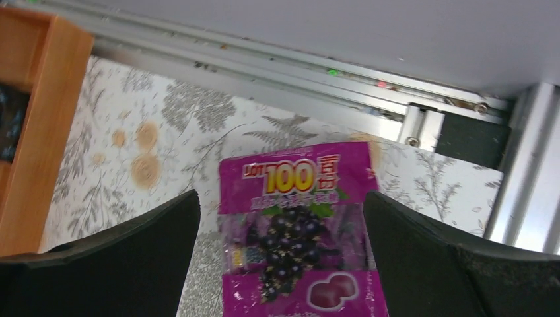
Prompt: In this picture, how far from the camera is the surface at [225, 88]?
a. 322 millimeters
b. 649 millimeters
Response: a.

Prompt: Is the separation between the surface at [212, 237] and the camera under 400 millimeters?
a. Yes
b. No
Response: a.

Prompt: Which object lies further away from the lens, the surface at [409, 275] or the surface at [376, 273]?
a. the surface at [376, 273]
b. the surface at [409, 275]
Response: a.

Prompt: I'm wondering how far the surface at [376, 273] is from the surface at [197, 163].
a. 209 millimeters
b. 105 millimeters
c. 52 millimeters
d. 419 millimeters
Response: a.

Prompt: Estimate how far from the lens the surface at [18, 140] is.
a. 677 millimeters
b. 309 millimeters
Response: b.

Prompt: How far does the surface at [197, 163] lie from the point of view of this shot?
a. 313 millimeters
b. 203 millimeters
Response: a.

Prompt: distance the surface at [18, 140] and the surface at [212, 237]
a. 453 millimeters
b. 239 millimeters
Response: b.

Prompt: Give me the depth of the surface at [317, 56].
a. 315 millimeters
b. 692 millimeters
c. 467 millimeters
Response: a.

